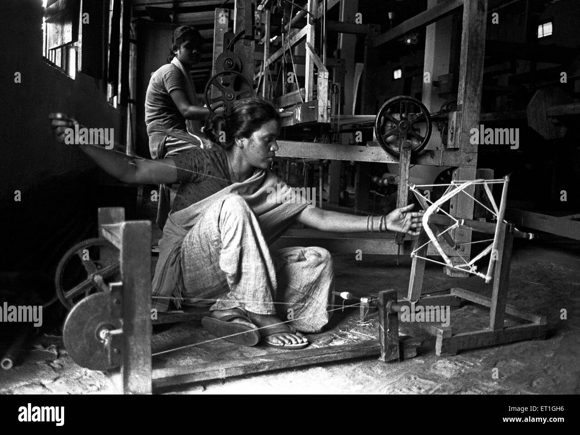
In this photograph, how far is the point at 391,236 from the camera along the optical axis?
4229 mm

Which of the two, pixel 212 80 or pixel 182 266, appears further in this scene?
pixel 212 80

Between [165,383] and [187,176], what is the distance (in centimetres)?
100

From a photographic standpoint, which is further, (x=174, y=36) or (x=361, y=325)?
(x=174, y=36)

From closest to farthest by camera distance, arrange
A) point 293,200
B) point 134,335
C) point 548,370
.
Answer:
point 134,335 < point 548,370 < point 293,200

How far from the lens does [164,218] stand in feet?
13.1

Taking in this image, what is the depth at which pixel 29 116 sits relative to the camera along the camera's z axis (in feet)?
9.86

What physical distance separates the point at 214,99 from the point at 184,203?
175 cm

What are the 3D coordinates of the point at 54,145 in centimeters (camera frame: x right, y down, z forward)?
(-168, -51, 370)

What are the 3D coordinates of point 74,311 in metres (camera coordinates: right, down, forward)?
(-0.64, 0.28, 1.54)

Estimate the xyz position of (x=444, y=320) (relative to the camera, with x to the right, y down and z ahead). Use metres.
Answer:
(0.81, 0.54, 2.71)

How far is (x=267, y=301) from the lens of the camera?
2192 millimetres

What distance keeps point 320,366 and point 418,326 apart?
702 mm

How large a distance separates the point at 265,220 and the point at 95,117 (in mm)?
3928

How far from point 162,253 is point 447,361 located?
1.36 metres

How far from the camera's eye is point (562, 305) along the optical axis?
315 centimetres

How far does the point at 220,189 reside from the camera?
2413 millimetres

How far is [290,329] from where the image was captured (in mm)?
2289

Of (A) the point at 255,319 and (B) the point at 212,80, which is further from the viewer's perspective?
(B) the point at 212,80

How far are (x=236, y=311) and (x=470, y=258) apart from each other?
2384 millimetres

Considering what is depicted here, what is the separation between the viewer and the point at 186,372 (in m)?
1.77

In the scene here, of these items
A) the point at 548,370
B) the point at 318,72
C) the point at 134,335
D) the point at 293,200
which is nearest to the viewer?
the point at 134,335

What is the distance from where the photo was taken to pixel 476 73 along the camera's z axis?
356 cm
